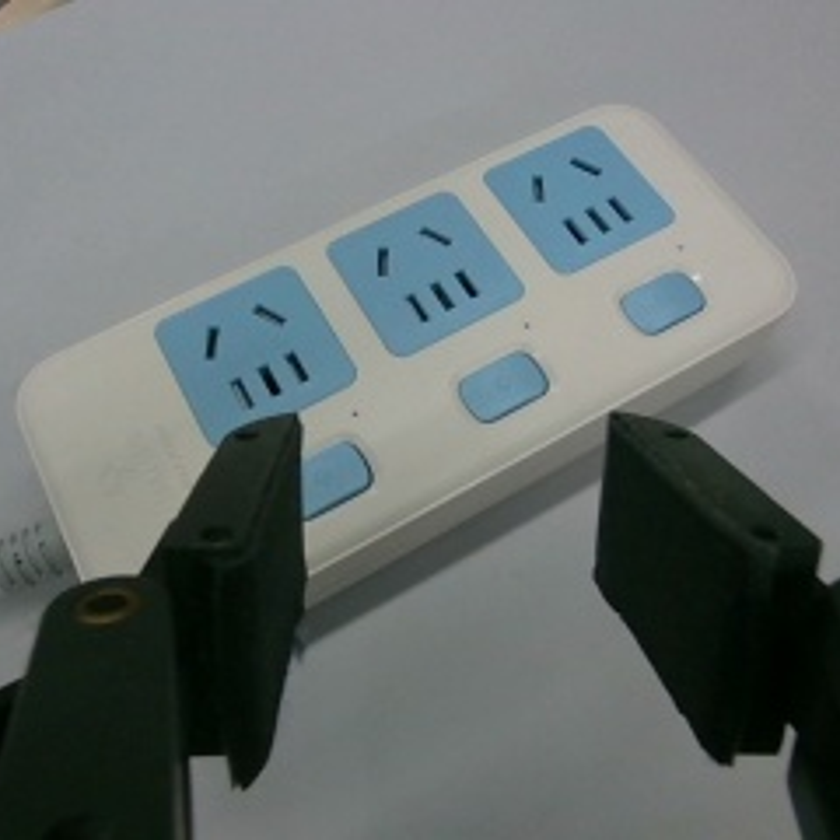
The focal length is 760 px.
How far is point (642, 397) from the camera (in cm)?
16.2
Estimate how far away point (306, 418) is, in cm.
15.7
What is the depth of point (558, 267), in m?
0.171
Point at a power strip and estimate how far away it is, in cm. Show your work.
Position in the image: (421, 334)
Endpoints: (63, 532), (748, 220)
Apparent size = sqrt((748 - 63)^2 + (532 - 220)^2) = 753 px
Real size ≈ 16.4 cm
Depth = focal length * real size / apparent size = 760 * 16.4 / 753 = 16.6 cm
